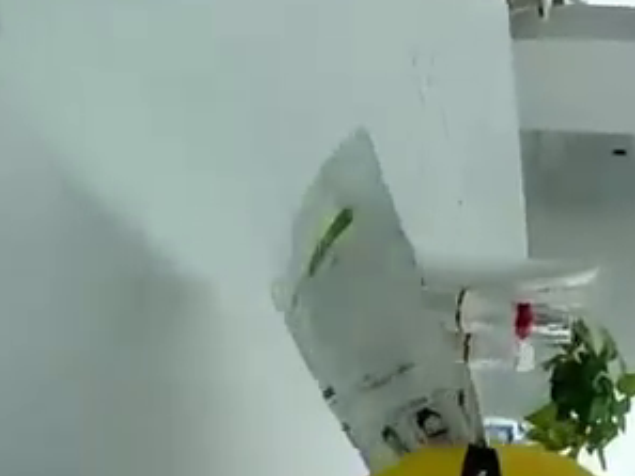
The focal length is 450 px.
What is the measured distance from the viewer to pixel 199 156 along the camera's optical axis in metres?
0.211

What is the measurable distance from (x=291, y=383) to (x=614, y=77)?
273.5 cm

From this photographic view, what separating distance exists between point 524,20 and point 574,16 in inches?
12.83

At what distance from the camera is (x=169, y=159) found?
0.196m

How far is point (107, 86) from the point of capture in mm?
163

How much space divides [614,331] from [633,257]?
0.585 m

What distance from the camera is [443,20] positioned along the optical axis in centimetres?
49.3

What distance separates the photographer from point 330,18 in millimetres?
291

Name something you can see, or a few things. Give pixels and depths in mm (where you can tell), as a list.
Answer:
- green plant (595, 391): 829 mm
- white table (93, 252): 165 mm
- flat pouch (366, 316)

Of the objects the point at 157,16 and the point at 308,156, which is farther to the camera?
the point at 308,156

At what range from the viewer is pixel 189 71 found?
198 millimetres

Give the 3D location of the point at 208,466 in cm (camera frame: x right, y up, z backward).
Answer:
(-6.6, -11.5, -21.3)

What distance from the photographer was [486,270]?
0.320 m

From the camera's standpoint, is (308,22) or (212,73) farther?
(308,22)

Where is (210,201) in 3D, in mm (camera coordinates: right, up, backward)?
(-54, 17, -221)

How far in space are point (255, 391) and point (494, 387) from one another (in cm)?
82.0

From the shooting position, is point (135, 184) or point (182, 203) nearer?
point (135, 184)

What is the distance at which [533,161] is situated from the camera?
10.601 ft
